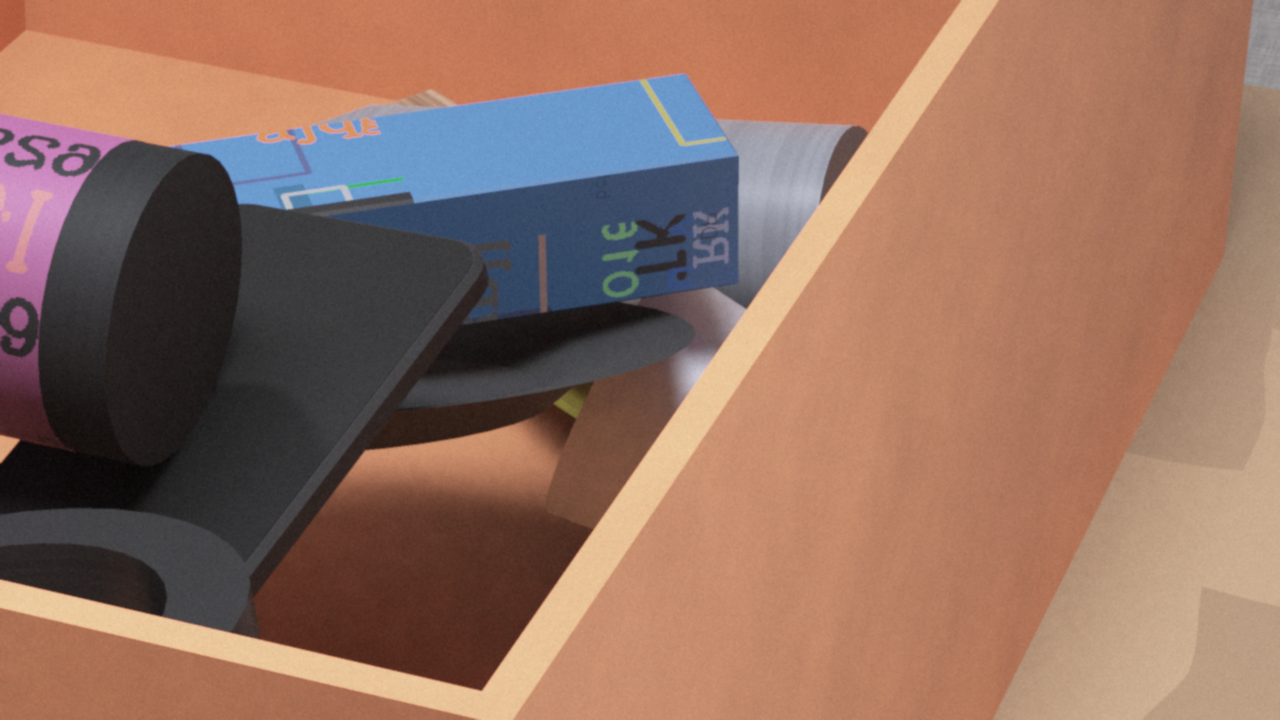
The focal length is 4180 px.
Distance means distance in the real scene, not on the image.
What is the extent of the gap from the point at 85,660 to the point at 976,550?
34.7cm

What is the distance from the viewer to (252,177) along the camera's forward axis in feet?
3.21

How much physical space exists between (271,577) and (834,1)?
28.0 cm

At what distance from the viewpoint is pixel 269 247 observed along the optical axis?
926mm

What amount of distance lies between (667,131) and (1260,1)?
202.1cm

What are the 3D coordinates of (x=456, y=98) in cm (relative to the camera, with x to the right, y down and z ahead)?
(-5.7, -8.2, 130.3)

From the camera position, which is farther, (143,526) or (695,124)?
(695,124)

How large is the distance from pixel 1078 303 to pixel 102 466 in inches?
10.69

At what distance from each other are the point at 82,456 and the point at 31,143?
7.2cm

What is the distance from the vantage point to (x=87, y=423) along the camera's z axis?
2.772 ft

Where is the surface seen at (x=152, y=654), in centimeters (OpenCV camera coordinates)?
(-7.7, 4.7, 66.1)

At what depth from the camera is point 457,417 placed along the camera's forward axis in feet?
3.06

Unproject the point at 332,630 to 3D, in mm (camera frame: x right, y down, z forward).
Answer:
(-77, 68, 1052)

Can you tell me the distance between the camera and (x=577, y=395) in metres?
1.13

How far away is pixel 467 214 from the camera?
973 millimetres

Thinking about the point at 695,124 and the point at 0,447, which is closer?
the point at 695,124

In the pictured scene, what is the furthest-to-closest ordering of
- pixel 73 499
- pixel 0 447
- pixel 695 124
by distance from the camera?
pixel 0 447, pixel 695 124, pixel 73 499

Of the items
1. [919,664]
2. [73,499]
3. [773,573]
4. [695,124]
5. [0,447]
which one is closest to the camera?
[773,573]

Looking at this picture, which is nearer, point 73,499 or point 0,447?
point 73,499

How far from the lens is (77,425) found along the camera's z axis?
847 millimetres

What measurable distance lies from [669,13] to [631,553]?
58.9 centimetres

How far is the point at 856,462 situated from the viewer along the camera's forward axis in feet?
2.74

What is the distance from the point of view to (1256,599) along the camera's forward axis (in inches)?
42.65
